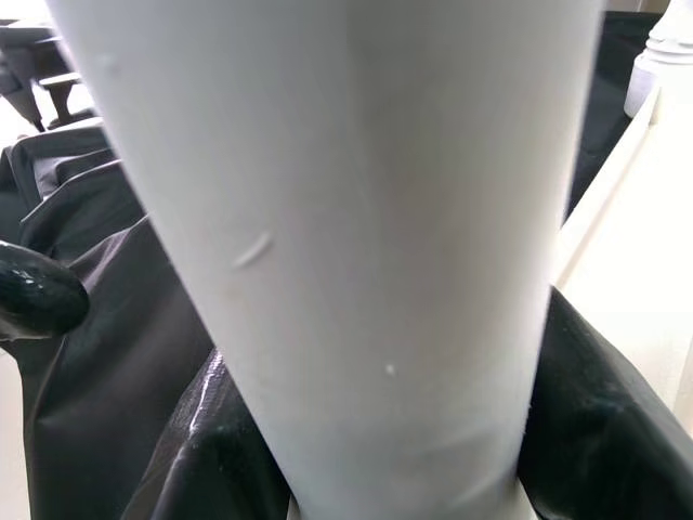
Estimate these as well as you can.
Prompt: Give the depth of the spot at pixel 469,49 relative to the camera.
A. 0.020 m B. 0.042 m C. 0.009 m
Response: B

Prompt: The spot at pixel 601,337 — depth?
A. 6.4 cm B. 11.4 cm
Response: A

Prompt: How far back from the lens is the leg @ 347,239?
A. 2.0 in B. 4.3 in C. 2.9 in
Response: A

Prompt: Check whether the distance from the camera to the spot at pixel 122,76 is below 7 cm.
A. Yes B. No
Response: A

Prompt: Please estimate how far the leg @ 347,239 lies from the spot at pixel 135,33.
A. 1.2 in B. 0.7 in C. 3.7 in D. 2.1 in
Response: A

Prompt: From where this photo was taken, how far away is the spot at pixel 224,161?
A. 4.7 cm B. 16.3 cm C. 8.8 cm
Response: A

